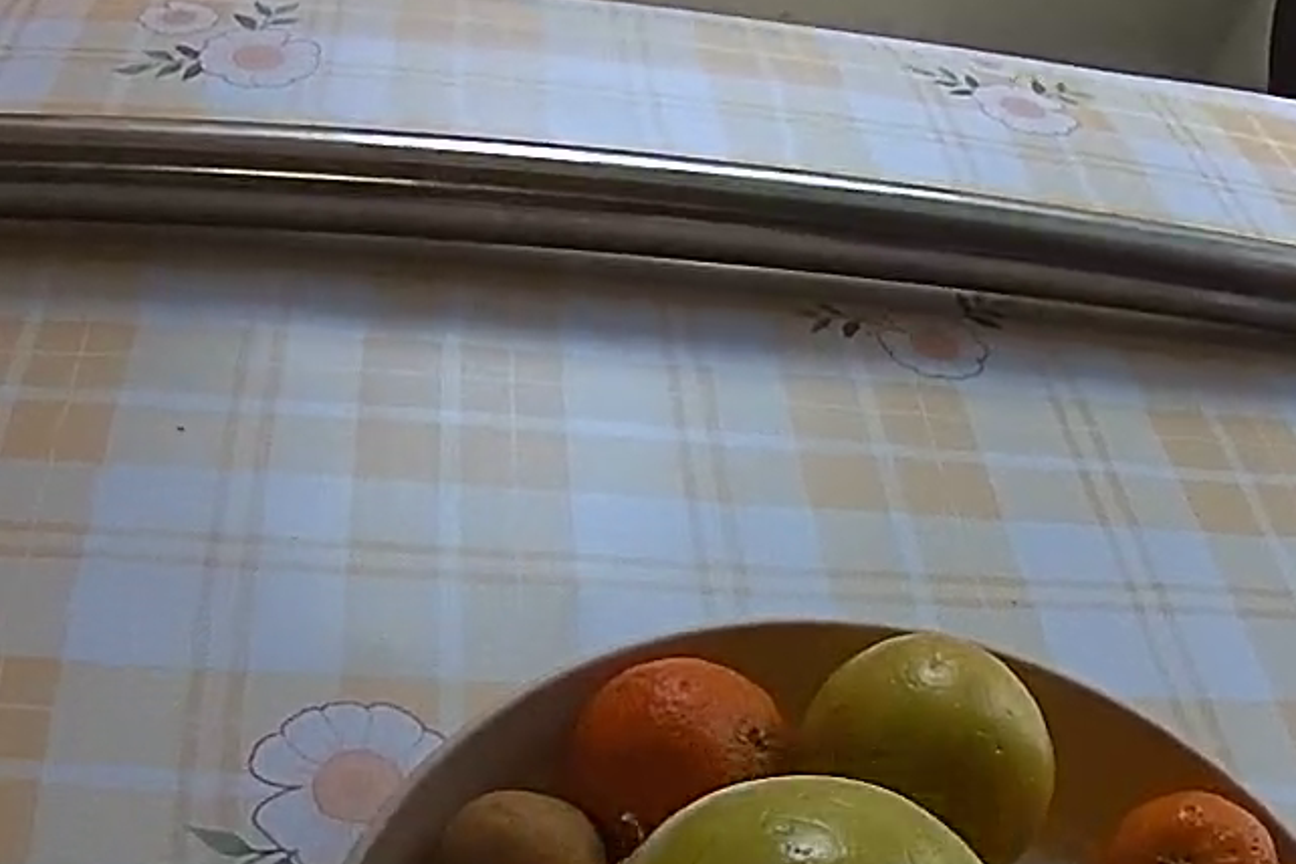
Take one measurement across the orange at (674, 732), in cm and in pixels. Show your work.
True size ≈ 3.8 cm
Opposite edges: (564, 793), (759, 687)
Size in pixels = √((759 - 564)² + (793 - 687)²) = 222 px
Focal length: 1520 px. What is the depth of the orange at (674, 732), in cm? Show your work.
Depth = focal length × true size / size in pixels = 1520 × 3.8 / 222 = 26.0 cm
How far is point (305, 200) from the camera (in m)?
0.361
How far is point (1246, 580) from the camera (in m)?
0.371
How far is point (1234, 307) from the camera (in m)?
0.435
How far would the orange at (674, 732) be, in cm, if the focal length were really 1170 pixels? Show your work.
Depth = focal length × true size / size in pixels = 1170 × 3.8 / 222 = 20.0 cm
